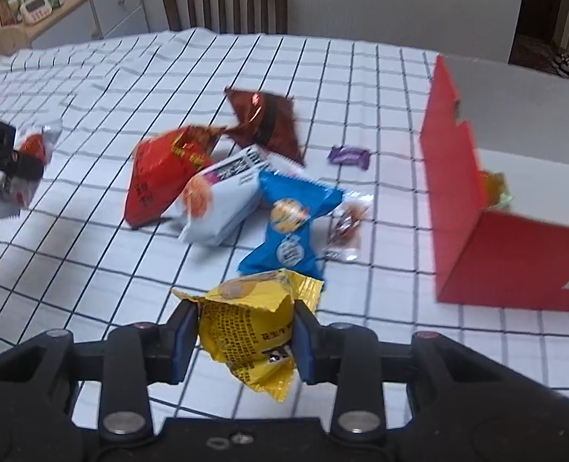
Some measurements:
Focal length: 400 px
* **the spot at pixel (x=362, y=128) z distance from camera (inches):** 16
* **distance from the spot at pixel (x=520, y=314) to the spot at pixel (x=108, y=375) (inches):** 12
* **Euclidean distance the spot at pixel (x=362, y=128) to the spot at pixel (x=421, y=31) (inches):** 36
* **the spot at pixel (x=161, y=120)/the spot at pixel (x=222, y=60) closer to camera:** spot at pixel (x=161, y=120)
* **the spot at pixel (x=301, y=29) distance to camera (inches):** 45
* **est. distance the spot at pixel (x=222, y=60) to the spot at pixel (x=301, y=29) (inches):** 29
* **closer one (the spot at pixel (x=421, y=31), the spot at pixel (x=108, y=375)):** spot at pixel (x=108, y=375)
